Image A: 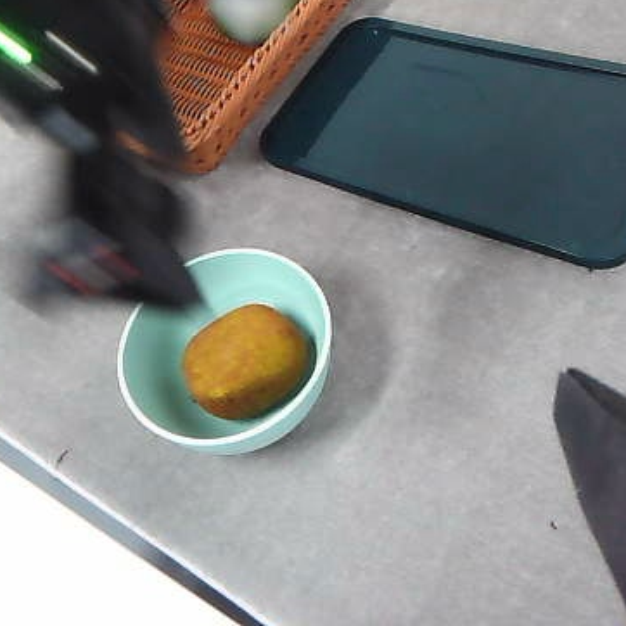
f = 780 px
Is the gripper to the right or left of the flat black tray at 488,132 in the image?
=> left
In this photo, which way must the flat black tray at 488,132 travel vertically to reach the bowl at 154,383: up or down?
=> down
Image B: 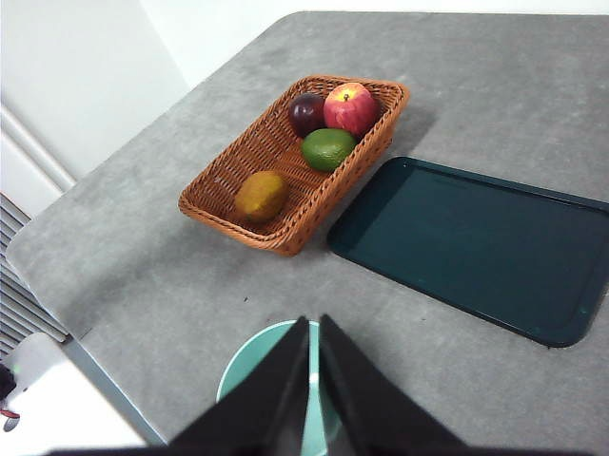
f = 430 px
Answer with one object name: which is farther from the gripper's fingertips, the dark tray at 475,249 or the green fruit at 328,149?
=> the green fruit
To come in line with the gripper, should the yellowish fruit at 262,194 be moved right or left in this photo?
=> right
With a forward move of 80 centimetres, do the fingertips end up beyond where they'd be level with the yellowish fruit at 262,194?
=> yep
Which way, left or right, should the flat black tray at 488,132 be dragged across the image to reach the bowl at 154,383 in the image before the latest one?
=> left
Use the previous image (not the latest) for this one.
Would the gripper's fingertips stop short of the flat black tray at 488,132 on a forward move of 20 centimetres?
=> yep
